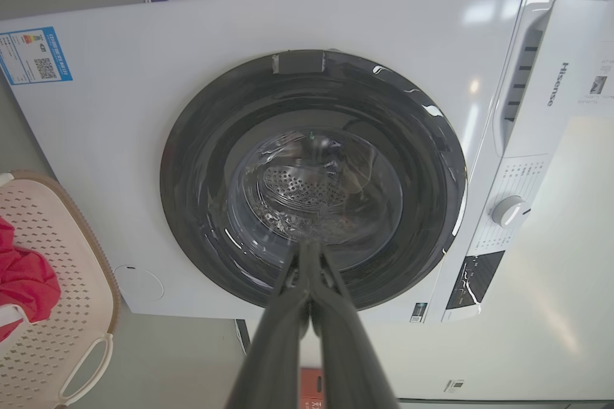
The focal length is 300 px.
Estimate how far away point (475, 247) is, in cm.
55.4
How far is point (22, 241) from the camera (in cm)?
44.1
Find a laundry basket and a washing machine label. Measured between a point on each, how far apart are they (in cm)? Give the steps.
Laundry basket: pixel (15, 400), depth ≈ 37.0 cm
Washing machine label: pixel (26, 50), depth ≈ 40.2 cm
Offset across the image ≈ 48.8 cm
Depth offset = 40.2 − 37.0 = 3.2 cm
Distance = √(offset across the image² + depth offset²) = √(48.8² + 3.2²) = 48.9 cm
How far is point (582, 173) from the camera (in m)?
0.489
